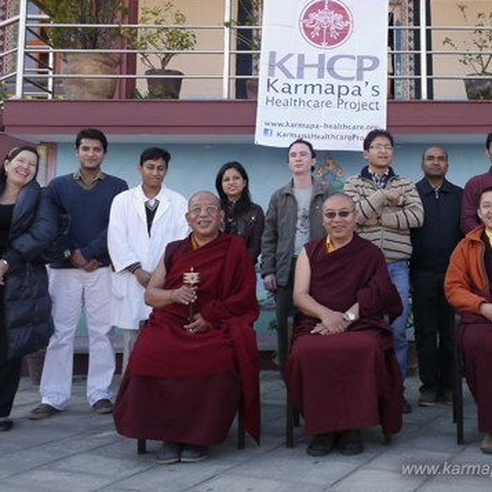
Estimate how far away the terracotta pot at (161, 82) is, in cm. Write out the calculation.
Opposite edges: (145, 75), (183, 75)
Physical size ≈ 37.3 cm
Size in pixels = 183 - 145 = 38 px
Focal length ≈ 680 px
Distance from the camera = focal length · physical size / size in pixels = 680 · 37.3 / 38 = 667.5 cm
